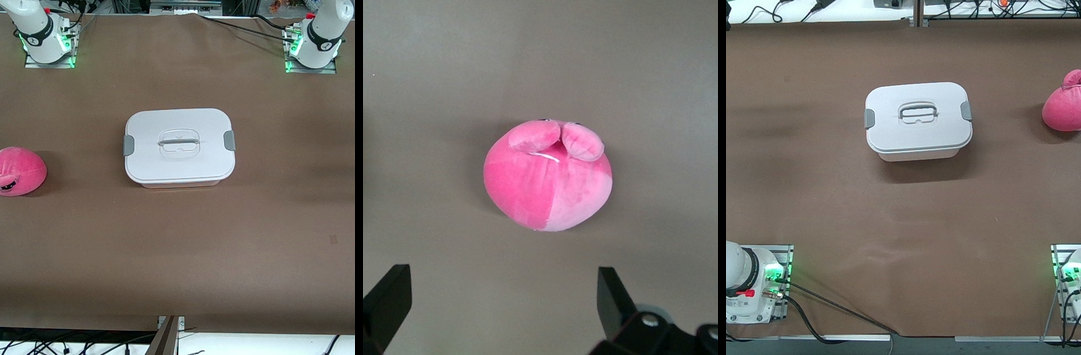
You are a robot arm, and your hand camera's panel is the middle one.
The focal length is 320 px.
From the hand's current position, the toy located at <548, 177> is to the right.
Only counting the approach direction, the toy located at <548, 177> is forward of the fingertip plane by 23.7 centimeters.
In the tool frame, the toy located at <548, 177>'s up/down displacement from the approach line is 1.0 centimeters up.
